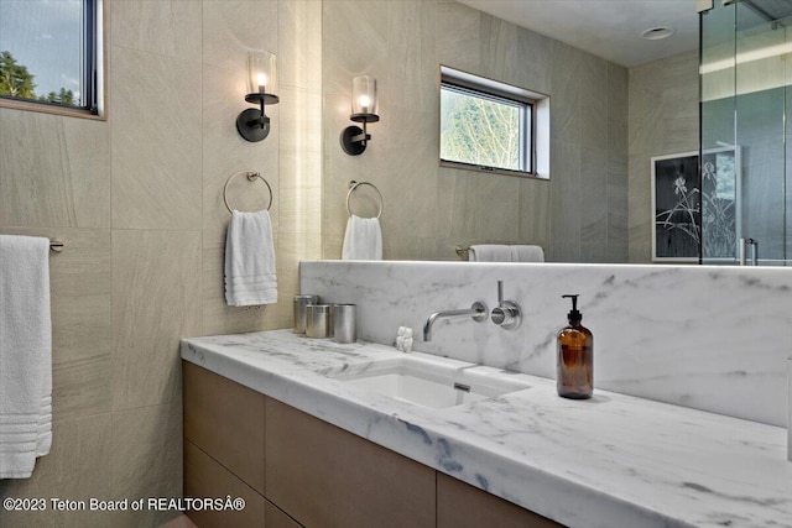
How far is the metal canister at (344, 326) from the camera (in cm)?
182.3
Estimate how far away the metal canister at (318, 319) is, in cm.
192.2
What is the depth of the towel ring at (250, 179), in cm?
203.1
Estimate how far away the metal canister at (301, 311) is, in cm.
200.6
